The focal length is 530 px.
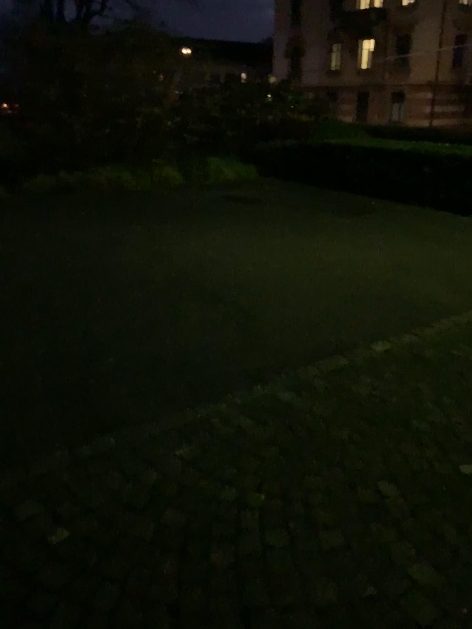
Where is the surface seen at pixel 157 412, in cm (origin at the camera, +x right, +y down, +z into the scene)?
(-37, 50, 249)

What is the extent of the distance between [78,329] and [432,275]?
2.98 metres

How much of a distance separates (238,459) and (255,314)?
1.59 meters

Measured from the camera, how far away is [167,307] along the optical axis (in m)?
3.76

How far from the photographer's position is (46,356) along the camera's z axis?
9.84 ft

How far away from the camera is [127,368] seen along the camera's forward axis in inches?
113

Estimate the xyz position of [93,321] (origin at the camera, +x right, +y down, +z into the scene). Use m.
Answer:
(-0.93, 0.09, 3.48)

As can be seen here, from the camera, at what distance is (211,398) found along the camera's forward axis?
263 cm

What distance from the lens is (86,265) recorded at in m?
4.68

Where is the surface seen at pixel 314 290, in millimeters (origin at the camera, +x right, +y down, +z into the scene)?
(626, -139, 4145)

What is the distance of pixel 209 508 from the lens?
190 centimetres

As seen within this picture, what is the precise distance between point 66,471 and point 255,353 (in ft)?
4.41

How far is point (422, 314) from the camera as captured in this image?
3693 mm

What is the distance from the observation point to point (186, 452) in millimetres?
2223

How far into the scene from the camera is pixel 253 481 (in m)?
2.04
